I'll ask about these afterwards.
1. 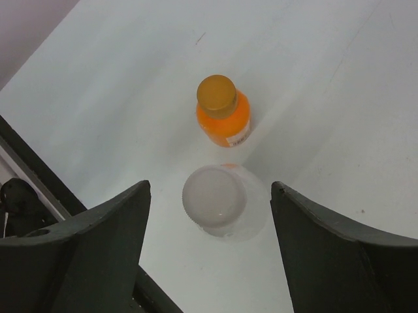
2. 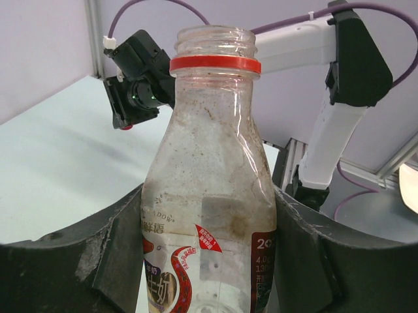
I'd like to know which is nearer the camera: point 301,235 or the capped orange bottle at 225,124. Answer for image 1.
Point 301,235

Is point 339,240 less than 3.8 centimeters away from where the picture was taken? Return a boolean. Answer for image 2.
False

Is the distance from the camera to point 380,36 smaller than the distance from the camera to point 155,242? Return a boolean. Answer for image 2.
False

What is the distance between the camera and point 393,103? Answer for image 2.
67.3 centimeters

